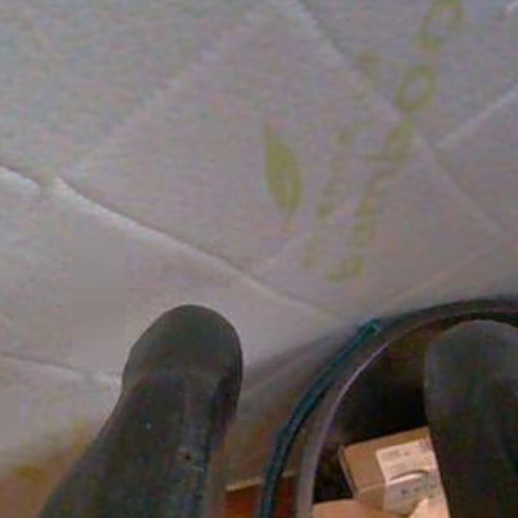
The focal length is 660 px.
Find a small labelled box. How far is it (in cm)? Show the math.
Location: (390, 471)
Opposite edges: (382, 438), (401, 513)
Size in pixels = √((401 − 382)² + (513 − 438)²) = 77 px
Actual size ≈ 6.0 cm
Distance = focal length × actual size / size in pixels = 660 × 6.0 / 77 = 51.4 cm
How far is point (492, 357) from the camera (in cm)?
8.6
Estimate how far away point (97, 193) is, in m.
0.237
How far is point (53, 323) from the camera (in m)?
0.298
